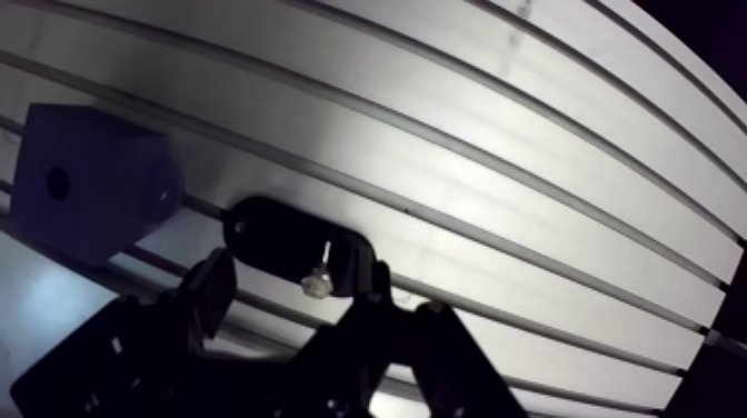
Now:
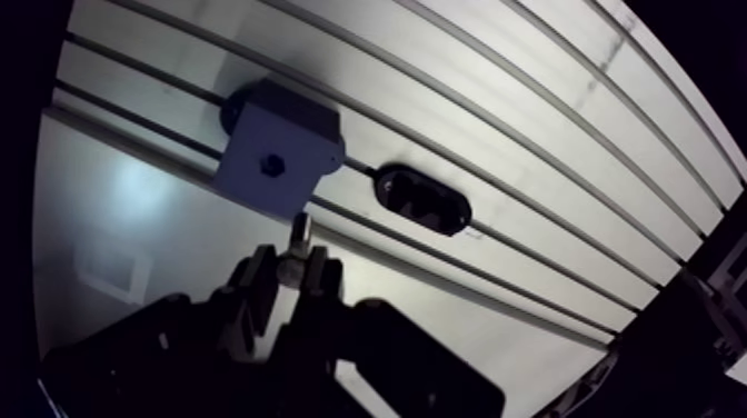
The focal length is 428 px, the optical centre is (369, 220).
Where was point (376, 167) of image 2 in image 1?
[225, 205]
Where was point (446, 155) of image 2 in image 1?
[327, 178]
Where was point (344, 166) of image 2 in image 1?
[183, 208]
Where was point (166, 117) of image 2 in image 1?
[8, 170]
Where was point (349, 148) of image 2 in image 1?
[189, 181]
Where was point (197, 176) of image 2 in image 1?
[37, 241]
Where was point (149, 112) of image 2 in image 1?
out of view
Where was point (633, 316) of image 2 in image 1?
[677, 381]
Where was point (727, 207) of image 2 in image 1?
out of view
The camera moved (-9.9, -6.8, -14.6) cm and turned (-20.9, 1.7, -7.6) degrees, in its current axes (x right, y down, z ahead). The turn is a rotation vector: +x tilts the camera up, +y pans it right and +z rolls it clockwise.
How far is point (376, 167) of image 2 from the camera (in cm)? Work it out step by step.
Same point in image 1: (225, 205)
Lens distortion: small
Corrected for the turn = (225, 205) rotated by (20.9, -1.7, 7.6) degrees = (211, 16)
Parallax in x = 211 - 376 = -165 px
Pixels from centre = 211 - 369 = -158 px
Depth = (focal length * move right - pixels from centre * move ahead) / parallax = (428 * (-9.9) - (-158) * (-14.6)) / (-165) = (-4237.2 - 2306.8) / (-165) = -6544 / (-165) = 39.7 cm
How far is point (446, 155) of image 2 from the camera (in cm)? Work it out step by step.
Same point in image 1: (327, 178)
Lens distortion: small
Corrected for the turn = (327, 178) rotated by (20.9, -1.7, 7.6) degrees = (326, -1)
Parallax in y = -1 - 155 = -156 px
Pixels from centre = -1 - 220 = -221 px
Depth = (focal length * move down - pixels from centre * move ahead) / parallax = (428 * (-6.8) - (-221) * (-14.6)) / (-156) = (-2910.4 - 3226.6) / (-156) = -6137 / (-156) = 39.3 cm
